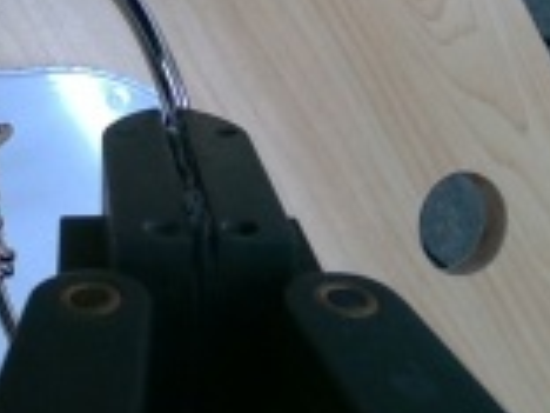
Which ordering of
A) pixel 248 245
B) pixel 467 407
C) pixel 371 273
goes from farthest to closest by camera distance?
pixel 371 273
pixel 248 245
pixel 467 407

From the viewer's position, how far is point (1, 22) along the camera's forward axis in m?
0.281

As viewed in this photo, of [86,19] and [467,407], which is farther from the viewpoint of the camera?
[86,19]

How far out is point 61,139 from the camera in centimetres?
28.6

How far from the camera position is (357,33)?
35.4 centimetres

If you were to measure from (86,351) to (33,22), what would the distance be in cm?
25.0

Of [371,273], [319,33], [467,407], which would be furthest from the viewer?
[371,273]

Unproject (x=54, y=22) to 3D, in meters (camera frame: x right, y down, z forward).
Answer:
(-0.087, -0.073, 0.291)

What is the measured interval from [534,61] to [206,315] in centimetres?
35.0

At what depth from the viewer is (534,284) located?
41.3cm

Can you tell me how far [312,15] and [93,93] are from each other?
0.108 metres

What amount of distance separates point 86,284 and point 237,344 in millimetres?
20

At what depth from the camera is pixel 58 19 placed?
0.291 metres

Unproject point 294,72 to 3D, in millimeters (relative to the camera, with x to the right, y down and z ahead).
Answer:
(7, -59, 341)

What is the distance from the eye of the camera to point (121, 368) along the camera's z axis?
64 mm

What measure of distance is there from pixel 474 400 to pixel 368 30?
307mm

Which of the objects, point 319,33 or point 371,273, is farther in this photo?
point 371,273

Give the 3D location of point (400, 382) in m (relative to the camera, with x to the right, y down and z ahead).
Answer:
(0.009, 0.014, 0.066)

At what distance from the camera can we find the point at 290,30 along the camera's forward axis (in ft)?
1.111

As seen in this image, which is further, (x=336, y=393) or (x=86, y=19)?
(x=86, y=19)

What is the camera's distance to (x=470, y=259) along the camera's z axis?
40.1 cm

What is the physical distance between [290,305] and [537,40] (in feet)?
1.168

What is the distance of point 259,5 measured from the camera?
0.330 m
